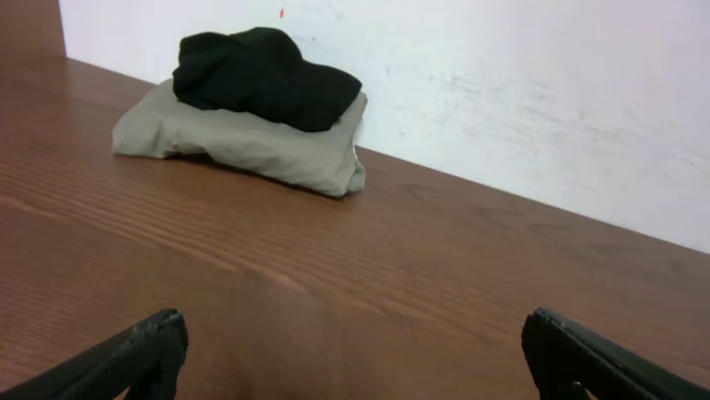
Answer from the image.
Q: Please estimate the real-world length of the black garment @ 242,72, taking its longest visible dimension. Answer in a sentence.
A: A ruler laid along the black garment @ 242,72 would read about 228 mm.
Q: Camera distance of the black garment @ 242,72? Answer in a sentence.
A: In camera coordinates, the black garment @ 242,72 has a depth of 431 mm.
